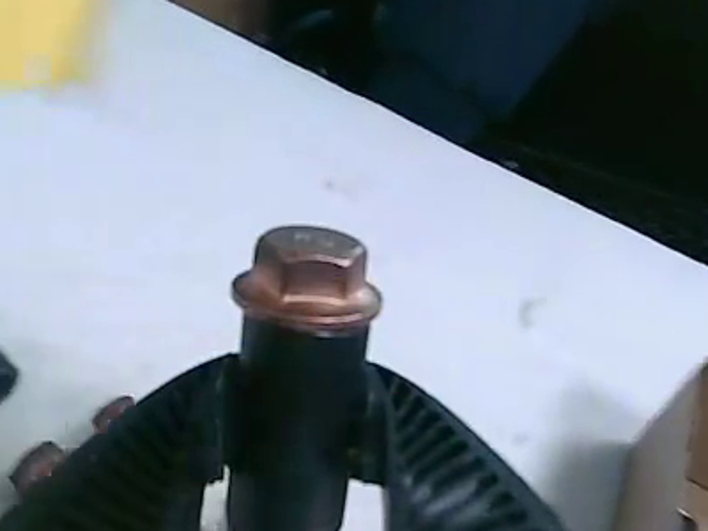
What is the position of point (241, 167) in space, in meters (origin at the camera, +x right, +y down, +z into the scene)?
(-0.051, -0.045, 0.360)

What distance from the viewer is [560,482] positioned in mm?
271

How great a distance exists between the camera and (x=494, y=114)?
0.431m

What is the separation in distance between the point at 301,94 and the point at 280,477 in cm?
33.1

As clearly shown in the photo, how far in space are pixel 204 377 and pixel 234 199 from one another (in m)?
0.229

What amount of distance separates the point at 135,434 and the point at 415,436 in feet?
0.122

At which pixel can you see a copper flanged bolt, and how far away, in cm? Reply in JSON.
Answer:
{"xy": [308, 280], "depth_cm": 11.2}

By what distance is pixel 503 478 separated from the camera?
0.102 metres

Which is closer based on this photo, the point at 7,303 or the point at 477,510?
the point at 477,510

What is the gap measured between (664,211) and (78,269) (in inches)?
15.18

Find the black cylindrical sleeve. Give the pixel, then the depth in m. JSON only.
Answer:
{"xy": [296, 436], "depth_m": 0.116}

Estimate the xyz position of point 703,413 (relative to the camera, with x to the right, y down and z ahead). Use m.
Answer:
(0.111, 0.047, 0.268)

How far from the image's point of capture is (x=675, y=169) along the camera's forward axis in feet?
1.653

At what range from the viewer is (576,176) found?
0.500 m

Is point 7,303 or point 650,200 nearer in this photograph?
point 7,303

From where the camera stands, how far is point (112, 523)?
9.0 centimetres

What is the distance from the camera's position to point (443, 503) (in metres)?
0.097

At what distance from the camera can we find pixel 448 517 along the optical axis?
95 millimetres
